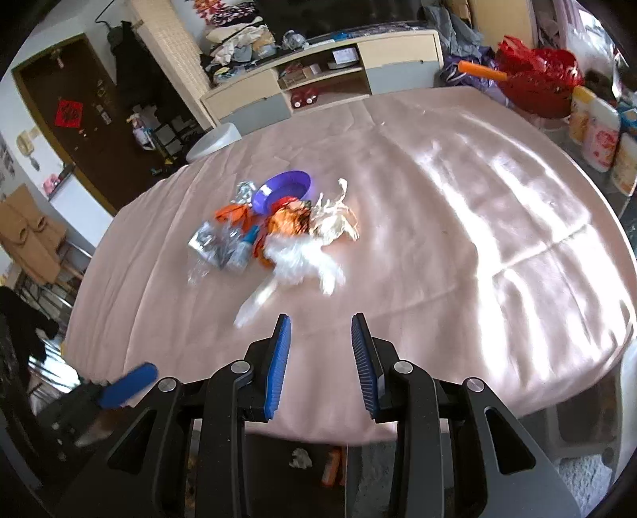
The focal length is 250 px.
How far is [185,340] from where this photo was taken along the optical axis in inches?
8.60

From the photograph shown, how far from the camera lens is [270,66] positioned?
107.8 centimetres

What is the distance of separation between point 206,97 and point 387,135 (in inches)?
57.13

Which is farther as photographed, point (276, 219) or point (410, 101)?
point (410, 101)

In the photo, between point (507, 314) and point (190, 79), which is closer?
point (507, 314)

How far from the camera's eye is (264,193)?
0.304 meters

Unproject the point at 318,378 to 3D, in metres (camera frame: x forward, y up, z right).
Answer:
(0.160, -0.082, 0.000)

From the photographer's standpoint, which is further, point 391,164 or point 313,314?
point 391,164

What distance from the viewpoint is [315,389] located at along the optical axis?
0.155 m

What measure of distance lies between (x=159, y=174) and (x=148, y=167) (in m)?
0.176

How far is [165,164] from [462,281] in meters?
2.459

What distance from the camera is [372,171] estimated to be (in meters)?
0.267

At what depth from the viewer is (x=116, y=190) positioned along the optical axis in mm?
1619

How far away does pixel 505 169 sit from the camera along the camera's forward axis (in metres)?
0.203

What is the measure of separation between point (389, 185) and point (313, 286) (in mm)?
136

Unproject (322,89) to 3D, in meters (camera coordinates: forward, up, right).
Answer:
(1.343, 1.149, 0.027)

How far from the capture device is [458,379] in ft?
0.414

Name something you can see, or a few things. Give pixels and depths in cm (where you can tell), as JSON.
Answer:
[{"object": "orange-red foil wrapper", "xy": [287, 221], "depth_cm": 21.6}, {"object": "crushed clear bottle", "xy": [235, 248]}, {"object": "round table", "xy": [477, 199], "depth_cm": 19.6}, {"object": "orange wrapper", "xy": [233, 212]}, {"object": "purple bowl", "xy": [285, 189], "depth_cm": 30.2}, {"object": "red basket", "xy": [537, 92]}]
